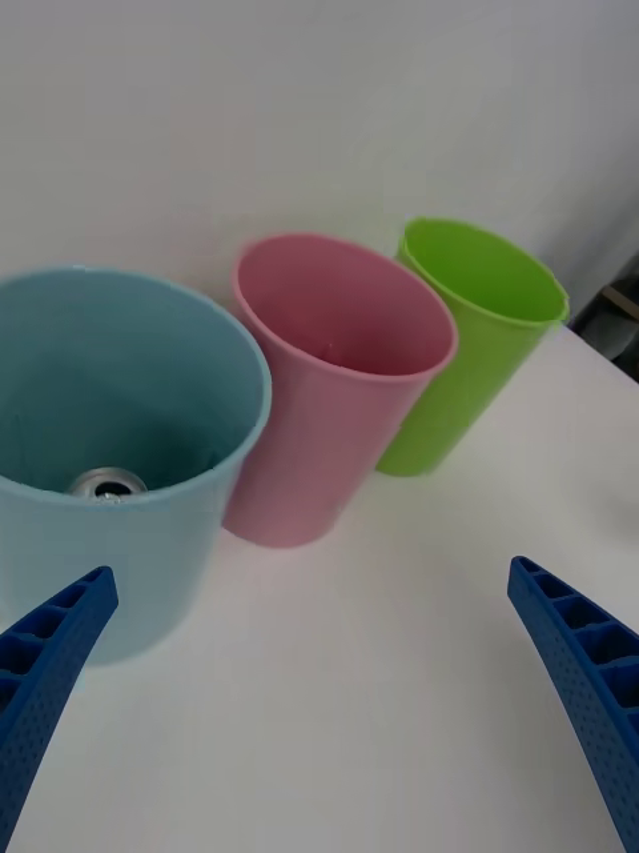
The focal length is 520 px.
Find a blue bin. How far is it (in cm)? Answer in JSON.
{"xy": [179, 392], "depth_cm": 35.7}
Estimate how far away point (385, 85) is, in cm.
45.6
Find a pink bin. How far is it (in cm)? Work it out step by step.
Pixel: (345, 348)
Edge pixels: (336, 517), (347, 243)
Size in the image = sqrt((347 - 336)**2 + (517 - 243)**2) = 274 px
Physical size ~ 23.7 cm
Distance = focal length * physical size / size in the image = 520 * 23.7 / 274 = 45.0 cm
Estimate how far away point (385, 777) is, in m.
0.379
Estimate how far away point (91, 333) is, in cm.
32.0
